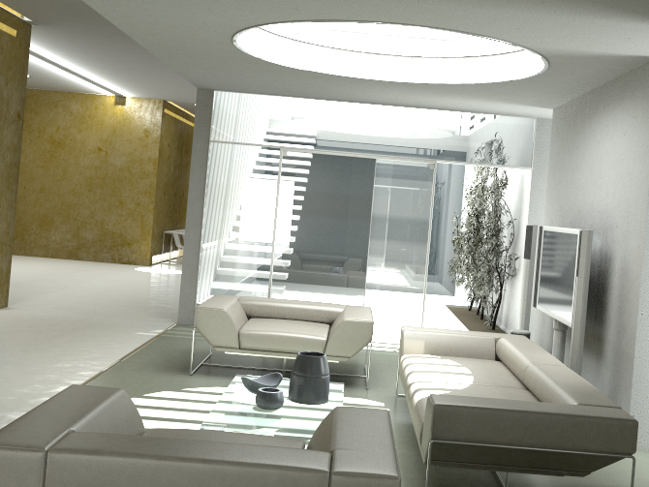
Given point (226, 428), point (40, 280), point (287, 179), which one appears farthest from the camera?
point (40, 280)

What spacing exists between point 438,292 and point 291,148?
6.96 metres

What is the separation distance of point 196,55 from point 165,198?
10.7 meters

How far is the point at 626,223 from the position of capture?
20.3ft

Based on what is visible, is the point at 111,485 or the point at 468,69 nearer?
the point at 111,485

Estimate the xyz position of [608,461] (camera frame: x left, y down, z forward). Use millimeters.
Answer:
(-1406, 1077, 4230)

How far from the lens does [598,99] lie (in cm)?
719

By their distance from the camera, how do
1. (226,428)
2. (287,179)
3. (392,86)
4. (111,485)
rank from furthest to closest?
(287,179) > (392,86) > (226,428) > (111,485)

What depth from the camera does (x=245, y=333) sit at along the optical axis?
23.4ft

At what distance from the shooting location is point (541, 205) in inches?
384

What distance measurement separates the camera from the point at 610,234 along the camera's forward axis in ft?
21.5

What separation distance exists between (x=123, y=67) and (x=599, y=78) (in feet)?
26.8

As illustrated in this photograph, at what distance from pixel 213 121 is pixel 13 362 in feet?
12.4

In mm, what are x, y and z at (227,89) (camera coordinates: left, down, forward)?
(1098, -1741, 9706)

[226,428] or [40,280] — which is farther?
[40,280]

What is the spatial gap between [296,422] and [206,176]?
205 inches

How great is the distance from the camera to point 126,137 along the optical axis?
1705 cm

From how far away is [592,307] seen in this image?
6.92 meters

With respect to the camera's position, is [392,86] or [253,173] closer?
[392,86]

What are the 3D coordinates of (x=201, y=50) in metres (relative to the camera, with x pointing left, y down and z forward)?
(1.03, -1.63, 7.24)

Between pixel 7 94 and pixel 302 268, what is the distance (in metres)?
3.80

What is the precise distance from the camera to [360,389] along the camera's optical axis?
7.13 m

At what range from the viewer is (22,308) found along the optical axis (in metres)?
10.2
